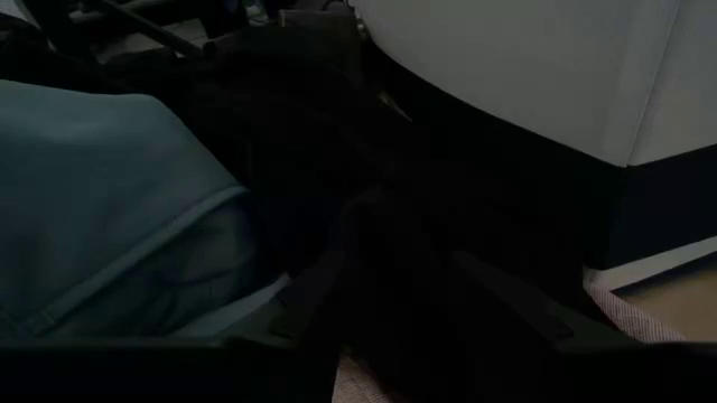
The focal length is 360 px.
Question: Which direction, left or right, aligns the end effector with the grey-teal garment at [126, 225]?
[a] right
[b] left
Answer: [b]

Question: Give me the depth of the grey-teal garment at [126, 225].
[a] 0.283 m
[b] 0.046 m
[c] 0.154 m
[d] 0.084 m
Answer: [c]

